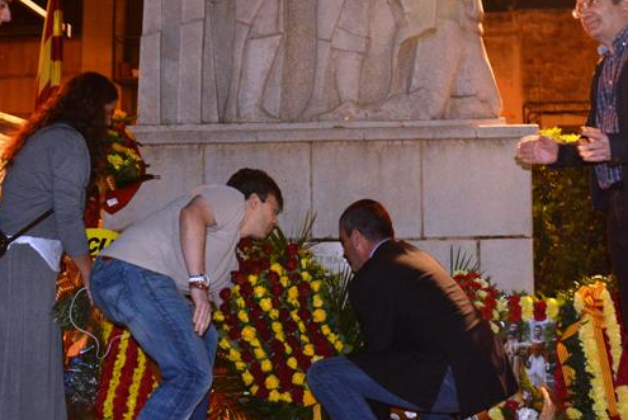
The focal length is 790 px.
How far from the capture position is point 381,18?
5.67m

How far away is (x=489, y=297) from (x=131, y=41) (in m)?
17.0

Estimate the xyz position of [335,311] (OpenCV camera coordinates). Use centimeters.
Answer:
(11, 54, 427)

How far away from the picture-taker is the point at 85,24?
19.5 m

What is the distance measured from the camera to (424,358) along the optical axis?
3.35 m

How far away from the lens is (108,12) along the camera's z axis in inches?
765

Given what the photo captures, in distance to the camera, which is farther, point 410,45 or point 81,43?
point 81,43

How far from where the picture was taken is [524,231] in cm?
523

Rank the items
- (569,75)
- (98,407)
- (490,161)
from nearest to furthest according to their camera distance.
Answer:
(98,407) → (490,161) → (569,75)

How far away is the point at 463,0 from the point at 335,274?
2.21 metres

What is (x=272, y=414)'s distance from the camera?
3949 mm

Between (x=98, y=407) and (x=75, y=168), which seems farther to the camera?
(x=98, y=407)

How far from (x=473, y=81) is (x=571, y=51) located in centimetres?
1427

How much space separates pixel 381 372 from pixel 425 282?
429 mm

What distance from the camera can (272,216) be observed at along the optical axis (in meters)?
3.34

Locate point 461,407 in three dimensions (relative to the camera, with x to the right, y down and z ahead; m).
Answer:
(0.61, 0.82, 3.35)

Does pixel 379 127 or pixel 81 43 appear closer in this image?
pixel 379 127

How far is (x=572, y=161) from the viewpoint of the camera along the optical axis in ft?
11.8

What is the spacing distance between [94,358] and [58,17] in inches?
184

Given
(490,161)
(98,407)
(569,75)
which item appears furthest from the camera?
(569,75)

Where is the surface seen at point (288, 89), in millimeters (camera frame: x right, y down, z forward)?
(-186, -883, 5783)

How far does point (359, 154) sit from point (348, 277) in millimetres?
884

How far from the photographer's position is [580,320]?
14.5 feet
